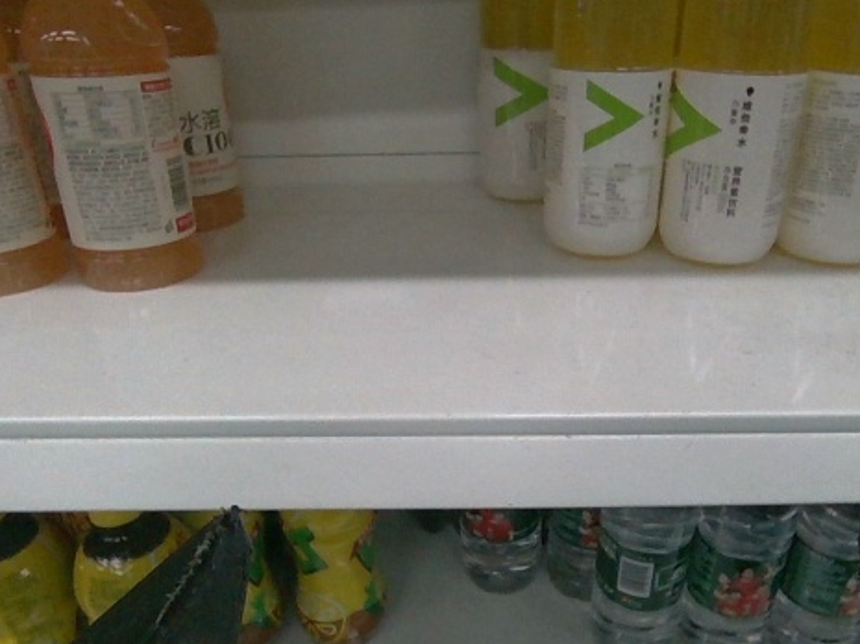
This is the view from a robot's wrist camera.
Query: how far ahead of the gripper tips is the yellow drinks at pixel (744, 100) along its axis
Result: 30.5 cm
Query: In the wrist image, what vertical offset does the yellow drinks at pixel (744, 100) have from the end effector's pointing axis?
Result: up 0.3 cm
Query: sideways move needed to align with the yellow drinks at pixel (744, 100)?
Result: right 12.3 cm
